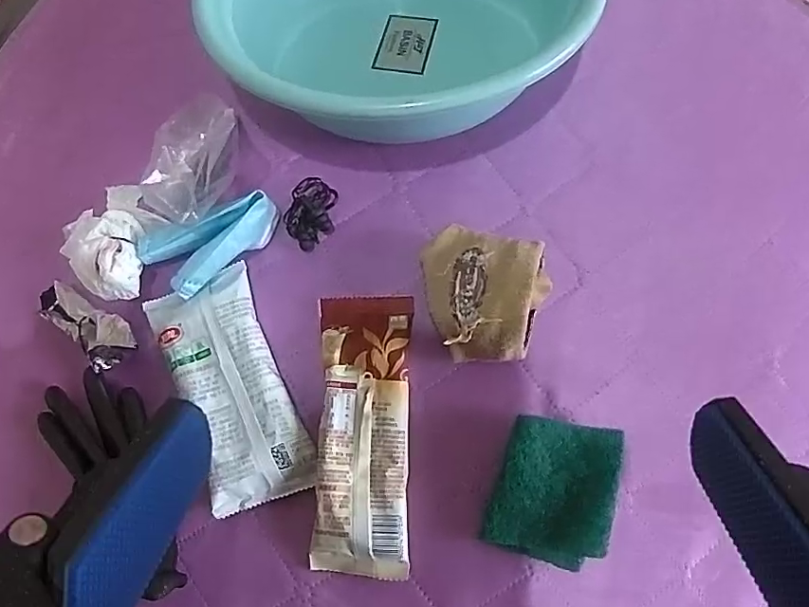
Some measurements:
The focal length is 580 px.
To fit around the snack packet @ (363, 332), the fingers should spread 0.047 metres.
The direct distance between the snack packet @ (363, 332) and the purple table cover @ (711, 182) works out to 0.249 metres.
